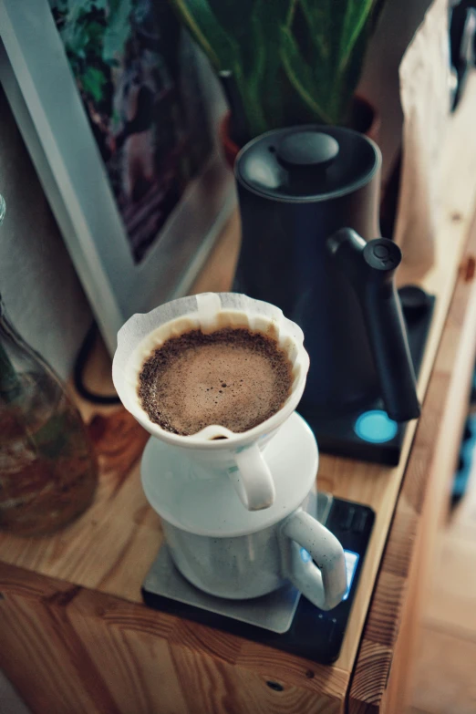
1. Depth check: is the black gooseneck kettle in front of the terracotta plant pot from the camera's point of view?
Yes.
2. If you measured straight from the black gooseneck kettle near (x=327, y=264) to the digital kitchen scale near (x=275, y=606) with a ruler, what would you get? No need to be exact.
Roughly 228 millimetres.
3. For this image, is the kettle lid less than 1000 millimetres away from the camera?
Yes.
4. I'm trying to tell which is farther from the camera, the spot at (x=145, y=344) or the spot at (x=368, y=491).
The spot at (x=368, y=491).
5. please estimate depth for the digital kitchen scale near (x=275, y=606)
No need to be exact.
Roughly 672 millimetres.
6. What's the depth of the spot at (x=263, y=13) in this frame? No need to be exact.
Roughly 774 millimetres.
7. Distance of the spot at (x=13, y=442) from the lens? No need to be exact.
Roughly 694 millimetres.
